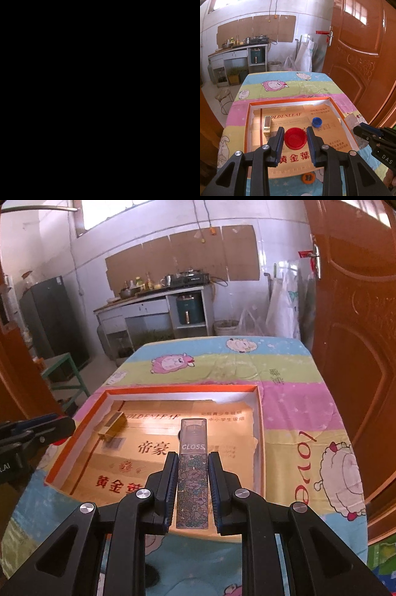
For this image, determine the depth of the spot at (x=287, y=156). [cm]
18.9 cm
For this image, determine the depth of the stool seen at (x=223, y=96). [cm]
87.8 cm
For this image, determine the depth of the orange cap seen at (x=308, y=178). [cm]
14.4 cm
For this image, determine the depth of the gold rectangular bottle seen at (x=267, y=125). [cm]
23.1 cm
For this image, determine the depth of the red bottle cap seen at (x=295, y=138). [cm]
11.1 cm
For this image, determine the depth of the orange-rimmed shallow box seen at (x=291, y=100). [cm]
31.5 cm
